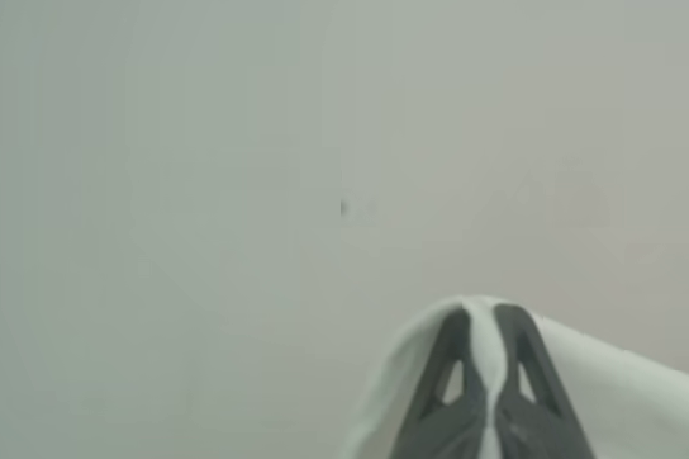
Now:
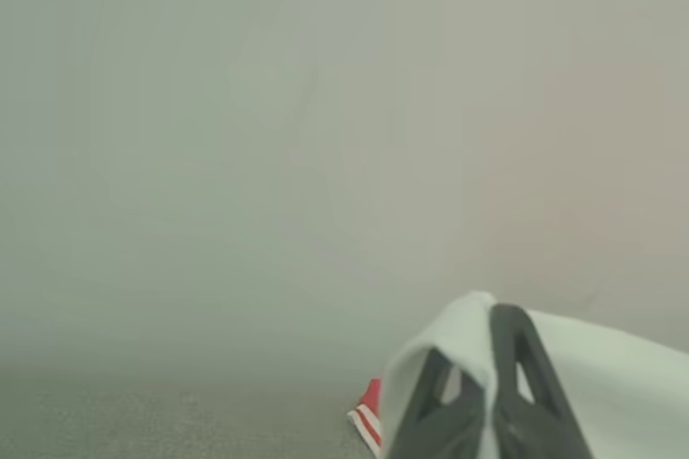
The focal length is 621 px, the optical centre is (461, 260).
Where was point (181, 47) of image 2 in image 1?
[50, 303]
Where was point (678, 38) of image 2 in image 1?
[597, 203]
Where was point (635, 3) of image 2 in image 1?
[546, 177]
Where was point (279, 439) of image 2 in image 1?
out of view
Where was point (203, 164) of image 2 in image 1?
[91, 420]
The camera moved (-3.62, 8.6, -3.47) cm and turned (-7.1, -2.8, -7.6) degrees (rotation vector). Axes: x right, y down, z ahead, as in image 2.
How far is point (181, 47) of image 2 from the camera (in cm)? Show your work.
Match in image 1: (50, 303)
Lens distortion: small
With the camera's turn undone = (50, 303) rotated by (7.1, 2.8, 7.6) degrees = (94, 175)
Disparity in y = 175 − 47 = 128 px
Pixels from centre = 175 − 260 = -85 px
Depth = (focal length × move down − pixels from centre × move ahead) ÷ disparity = (621 × 8.6 − (-85) × (-3.47)) ÷ 128 = (5340.6 − 294.95) ÷ 128 = 5045.65 ÷ 128 = 39.4 cm
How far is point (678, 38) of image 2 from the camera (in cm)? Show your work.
Match in image 1: (597, 203)
Lens distortion: small
With the camera's turn undone = (597, 203) rotated by (7.1, 2.8, 7.6) degrees = (644, 144)
Disparity in y = 144 − 38 = 106 px
Pixels from centre = 144 − 260 = -116 px
Depth = (focal length × move down − pixels from centre × move ahead) ÷ disparity = (621 × 8.6 − (-116) × (-3.47)) ÷ 106 = (5340.6 − 402.52) ÷ 106 = 4938.08 ÷ 106 = 46.6 cm
